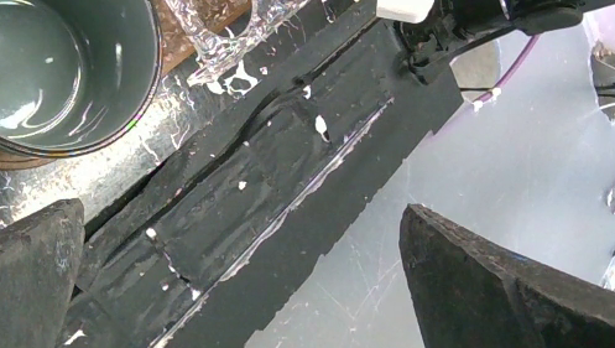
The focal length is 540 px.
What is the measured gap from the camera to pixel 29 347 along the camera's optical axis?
0.354ft

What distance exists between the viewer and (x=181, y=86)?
35.2 cm

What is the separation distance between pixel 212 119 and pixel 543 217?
0.480 m

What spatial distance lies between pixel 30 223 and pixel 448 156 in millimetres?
486

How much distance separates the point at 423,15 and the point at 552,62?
1.608 feet

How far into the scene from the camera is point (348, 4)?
0.462m

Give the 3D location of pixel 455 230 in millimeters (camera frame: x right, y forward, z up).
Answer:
(32, 122, -12)

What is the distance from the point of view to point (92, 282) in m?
0.316

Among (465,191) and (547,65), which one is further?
(547,65)

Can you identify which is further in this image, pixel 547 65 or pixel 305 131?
pixel 547 65

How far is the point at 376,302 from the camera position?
48.2 cm

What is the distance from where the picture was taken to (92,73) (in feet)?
0.851

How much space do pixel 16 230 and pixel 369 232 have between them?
15.19 inches

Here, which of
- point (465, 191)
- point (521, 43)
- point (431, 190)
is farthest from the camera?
point (521, 43)

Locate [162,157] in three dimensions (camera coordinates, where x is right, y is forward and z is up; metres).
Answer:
(-0.096, 0.344, 0.011)

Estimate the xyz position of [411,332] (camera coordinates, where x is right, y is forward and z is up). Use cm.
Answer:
(9.4, 51.6, -14.6)

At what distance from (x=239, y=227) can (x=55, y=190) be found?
0.442 ft

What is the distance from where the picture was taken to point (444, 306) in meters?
0.122

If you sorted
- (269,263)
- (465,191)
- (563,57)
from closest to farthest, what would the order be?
(269,263) → (465,191) → (563,57)

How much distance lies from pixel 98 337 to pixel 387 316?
26.4cm

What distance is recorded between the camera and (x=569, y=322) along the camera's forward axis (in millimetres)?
78

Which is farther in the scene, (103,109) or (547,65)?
(547,65)

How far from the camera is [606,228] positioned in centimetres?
80.7
